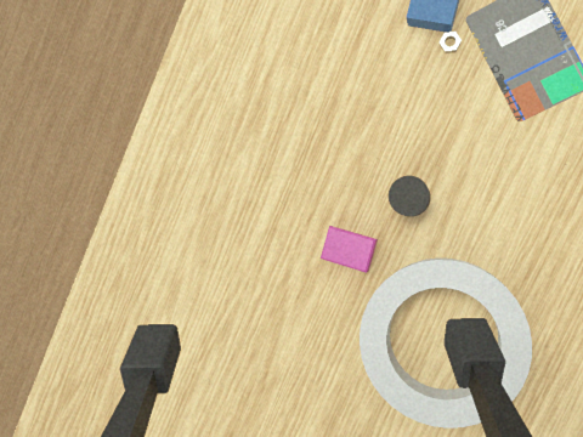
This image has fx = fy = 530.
How far are the block at [349, 249] and the cylinder at [409, 196] from each other?
1) 38.5 centimeters
2) 5.9 centimeters
3) 20.6 centimeters
4) 11.1 centimeters
2)

I'd like to know the distance between the spot at [108, 109] and the card at [528, 55].
1) 62.0 centimeters
2) 107.9 centimeters
3) 20.4 centimeters
4) 35.6 centimeters
2)

Measure the straight-line distance from the nut at [447, 37] to the spot at [6, 323].
1) 131.0 centimeters
2) 65.7 centimeters
1)

